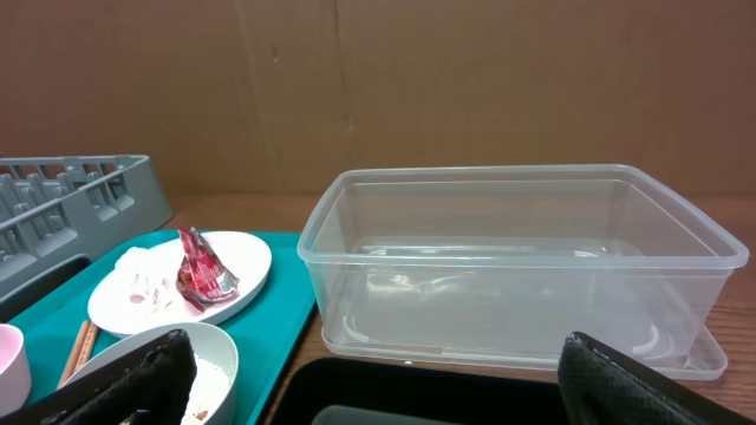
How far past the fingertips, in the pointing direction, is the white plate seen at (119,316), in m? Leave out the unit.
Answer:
0.226
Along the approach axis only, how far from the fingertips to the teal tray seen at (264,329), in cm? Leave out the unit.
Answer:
21.3
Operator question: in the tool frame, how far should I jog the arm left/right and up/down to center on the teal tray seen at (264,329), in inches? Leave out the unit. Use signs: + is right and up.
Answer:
(-4.2, -7.3)
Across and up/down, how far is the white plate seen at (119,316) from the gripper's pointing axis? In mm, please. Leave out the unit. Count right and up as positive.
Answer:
(-255, -181)
